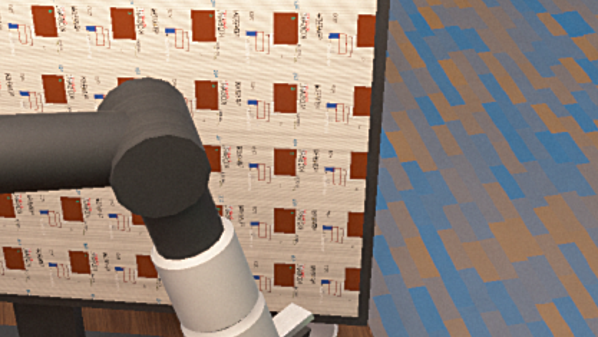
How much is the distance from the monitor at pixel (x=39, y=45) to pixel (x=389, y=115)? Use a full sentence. The distance separating the monitor at pixel (x=39, y=45) and pixel (x=389, y=115) is roughly 1.8 metres.
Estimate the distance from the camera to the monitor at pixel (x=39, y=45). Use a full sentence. The monitor at pixel (x=39, y=45) sits 0.8 metres from the camera.
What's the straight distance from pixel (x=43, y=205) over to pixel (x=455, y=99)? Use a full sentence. In the real scene, pixel (x=43, y=205) and pixel (x=455, y=99) are separated by 1.8 metres, point to point.
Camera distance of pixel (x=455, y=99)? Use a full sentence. By my estimate, pixel (x=455, y=99) is 2.6 metres from the camera.
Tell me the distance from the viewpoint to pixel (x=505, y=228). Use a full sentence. Seen from the camera, pixel (x=505, y=228) lies at a depth of 2.2 metres.
